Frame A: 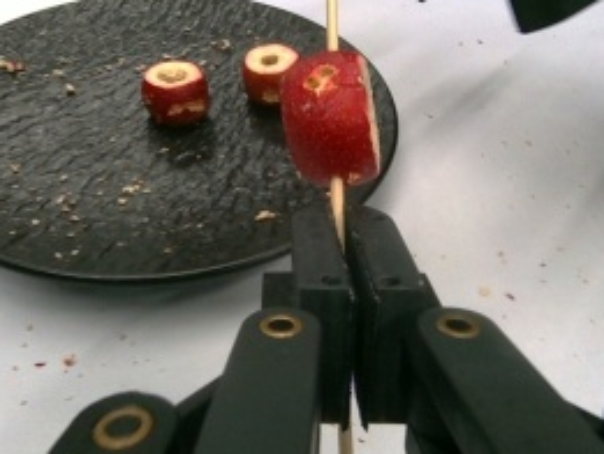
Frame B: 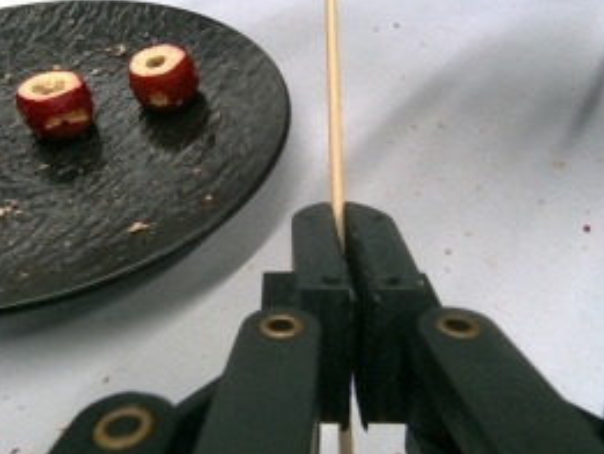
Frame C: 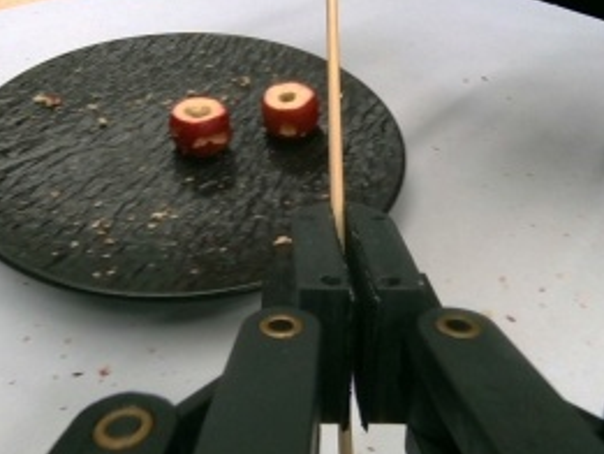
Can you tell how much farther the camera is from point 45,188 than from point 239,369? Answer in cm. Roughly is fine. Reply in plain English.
Point 45,188 is farther from the camera than point 239,369 by 15 centimeters.
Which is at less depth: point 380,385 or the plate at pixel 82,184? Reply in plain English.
Between point 380,385 and the plate at pixel 82,184, the one that comes first in depth is point 380,385.
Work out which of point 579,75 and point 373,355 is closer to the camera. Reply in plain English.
Of point 579,75 and point 373,355, the lower depth value goes to point 373,355.
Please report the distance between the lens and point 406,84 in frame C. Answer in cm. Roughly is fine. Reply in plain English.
The camera sees point 406,84 in frame C at a depth of 34 centimeters.
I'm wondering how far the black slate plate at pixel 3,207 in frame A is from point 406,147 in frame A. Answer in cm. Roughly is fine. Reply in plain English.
Measured point to point, point 406,147 in frame A and the black slate plate at pixel 3,207 in frame A are 18 centimeters apart.
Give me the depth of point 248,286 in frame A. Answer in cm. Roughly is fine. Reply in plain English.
The photo places point 248,286 in frame A at a depth of 18 centimeters.
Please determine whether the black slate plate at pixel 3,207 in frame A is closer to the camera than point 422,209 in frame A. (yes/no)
yes
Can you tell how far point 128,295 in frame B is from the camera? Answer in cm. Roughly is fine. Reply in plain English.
The estimated depth of point 128,295 in frame B from the camera is 17 centimeters.
